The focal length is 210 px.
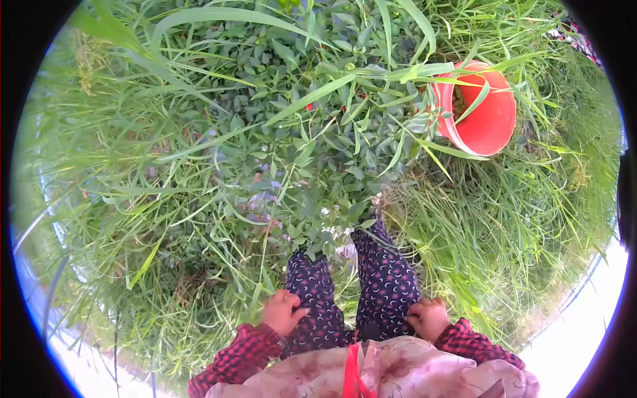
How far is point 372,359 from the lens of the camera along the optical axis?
7.28 inches

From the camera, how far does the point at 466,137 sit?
70.0cm

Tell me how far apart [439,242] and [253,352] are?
2.310 feet

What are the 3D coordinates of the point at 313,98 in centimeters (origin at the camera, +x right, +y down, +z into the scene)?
(-1.3, -16.2, 29.5)

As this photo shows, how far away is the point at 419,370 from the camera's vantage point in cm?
14.5

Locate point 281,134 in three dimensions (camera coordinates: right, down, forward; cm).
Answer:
(-11.2, -18.4, 54.4)

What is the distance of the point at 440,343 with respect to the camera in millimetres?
274

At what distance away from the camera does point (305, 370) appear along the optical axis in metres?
0.189

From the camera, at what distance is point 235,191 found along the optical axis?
0.631m

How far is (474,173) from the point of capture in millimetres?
750

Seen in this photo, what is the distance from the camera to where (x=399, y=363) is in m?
0.166

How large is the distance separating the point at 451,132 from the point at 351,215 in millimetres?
391

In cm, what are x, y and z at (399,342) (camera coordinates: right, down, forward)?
(10.7, 19.5, 21.6)

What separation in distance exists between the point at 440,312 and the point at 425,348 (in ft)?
0.666

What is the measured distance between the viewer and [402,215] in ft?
2.413

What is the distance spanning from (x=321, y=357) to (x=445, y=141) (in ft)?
3.089
